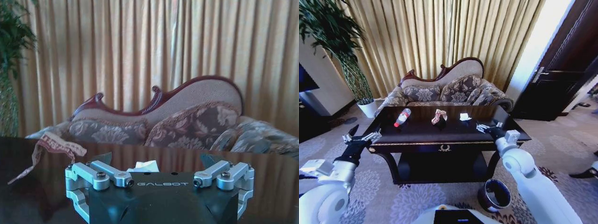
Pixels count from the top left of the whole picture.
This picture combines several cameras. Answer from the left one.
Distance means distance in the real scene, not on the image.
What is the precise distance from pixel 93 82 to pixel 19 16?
1.06 metres

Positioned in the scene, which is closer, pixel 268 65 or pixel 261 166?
pixel 261 166

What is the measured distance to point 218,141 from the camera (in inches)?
46.08

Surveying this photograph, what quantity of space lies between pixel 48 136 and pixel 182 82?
1.97m

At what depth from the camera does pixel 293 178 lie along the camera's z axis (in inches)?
16.77

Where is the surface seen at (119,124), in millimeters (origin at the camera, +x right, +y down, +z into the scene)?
(-269, 112, 1657)

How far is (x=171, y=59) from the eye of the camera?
220.1 centimetres

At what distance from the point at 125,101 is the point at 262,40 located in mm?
1728

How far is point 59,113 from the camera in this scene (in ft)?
8.16

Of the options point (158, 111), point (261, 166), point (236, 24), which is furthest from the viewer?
point (236, 24)

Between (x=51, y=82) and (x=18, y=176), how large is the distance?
2.33m

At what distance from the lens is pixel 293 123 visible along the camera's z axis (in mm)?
2160

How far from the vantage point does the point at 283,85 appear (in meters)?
2.12

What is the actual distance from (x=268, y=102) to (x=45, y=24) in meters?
2.88

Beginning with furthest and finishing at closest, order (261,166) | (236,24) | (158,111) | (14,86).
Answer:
(14,86)
(236,24)
(158,111)
(261,166)

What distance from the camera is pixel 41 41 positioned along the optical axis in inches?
92.39

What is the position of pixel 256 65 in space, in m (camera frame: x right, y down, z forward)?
(1.225, -0.536, 2.124)

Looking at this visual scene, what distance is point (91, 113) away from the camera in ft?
5.88

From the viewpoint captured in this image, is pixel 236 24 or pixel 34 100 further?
pixel 34 100

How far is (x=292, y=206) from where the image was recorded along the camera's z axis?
33.6cm

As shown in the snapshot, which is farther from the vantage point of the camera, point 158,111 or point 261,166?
point 158,111

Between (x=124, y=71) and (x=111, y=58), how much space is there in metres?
0.23

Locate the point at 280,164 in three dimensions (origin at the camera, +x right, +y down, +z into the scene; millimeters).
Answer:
(354, 141, 500)
